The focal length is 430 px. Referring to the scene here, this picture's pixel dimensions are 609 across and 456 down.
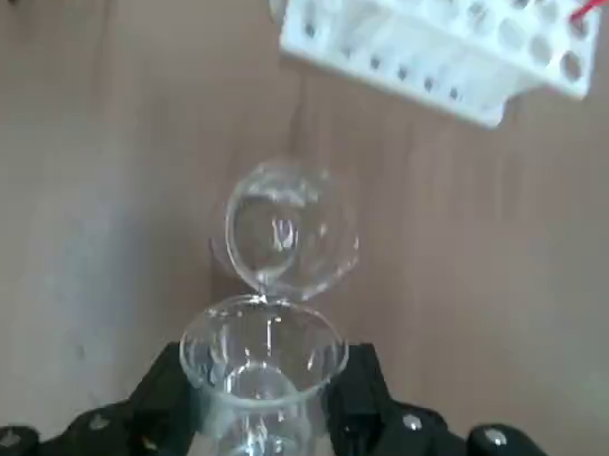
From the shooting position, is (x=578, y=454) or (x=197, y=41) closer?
(x=197, y=41)

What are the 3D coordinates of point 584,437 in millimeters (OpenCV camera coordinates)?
(282, 211, 438)

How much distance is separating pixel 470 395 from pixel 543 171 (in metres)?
0.23

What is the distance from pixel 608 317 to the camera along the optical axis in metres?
0.46

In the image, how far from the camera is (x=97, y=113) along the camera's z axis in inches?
11.84

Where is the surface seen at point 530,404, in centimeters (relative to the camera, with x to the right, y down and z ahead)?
(21.6, 16.9, 41.6)

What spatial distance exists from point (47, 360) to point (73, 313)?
0.112ft

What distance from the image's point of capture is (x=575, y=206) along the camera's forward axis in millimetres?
446

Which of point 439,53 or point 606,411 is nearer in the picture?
point 439,53

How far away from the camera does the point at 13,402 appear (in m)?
0.28

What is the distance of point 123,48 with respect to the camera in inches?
12.12

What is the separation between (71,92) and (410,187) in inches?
10.85

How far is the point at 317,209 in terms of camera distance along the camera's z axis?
13.82 inches

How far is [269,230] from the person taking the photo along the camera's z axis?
1.091 ft

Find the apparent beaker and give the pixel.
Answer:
(262, 431)

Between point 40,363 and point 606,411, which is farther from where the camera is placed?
point 606,411

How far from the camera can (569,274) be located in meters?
0.44

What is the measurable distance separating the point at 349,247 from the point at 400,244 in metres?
0.05
